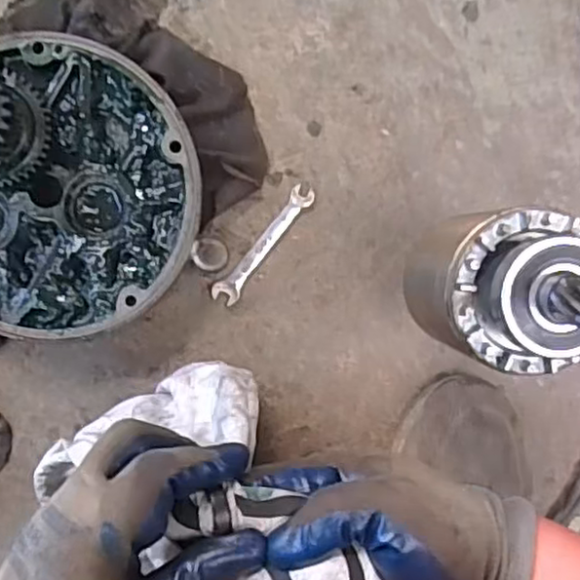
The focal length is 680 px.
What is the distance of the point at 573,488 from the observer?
0.585 metres

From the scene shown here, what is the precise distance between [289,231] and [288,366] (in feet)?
0.365

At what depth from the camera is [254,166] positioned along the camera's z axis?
21.44 inches

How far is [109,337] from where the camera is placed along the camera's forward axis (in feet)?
1.816

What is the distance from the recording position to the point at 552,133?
22.42 inches

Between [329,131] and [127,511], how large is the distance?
1.218 ft

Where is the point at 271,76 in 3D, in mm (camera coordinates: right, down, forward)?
(-15, -167, 550)

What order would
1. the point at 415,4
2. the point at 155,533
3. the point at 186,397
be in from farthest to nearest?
the point at 415,4, the point at 186,397, the point at 155,533

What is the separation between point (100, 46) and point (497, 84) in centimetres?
31.0

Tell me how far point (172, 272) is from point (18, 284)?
115mm

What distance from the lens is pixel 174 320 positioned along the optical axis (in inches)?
21.85

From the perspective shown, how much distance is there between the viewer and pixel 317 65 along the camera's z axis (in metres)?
0.552

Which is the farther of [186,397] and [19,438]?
[19,438]

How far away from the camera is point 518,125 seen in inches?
22.31

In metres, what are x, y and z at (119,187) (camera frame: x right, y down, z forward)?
(-0.126, -0.075, 0.507)

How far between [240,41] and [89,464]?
1.235 feet

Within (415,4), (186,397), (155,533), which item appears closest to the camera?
(155,533)

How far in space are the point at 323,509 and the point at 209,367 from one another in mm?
238

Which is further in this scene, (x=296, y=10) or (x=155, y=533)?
(x=296, y=10)

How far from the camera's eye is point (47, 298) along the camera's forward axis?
1.654 feet

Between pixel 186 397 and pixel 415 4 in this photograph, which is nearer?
pixel 186 397

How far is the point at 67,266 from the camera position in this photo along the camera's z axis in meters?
0.509

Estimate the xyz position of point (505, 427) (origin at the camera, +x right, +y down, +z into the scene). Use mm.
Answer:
(172, 111, 539)
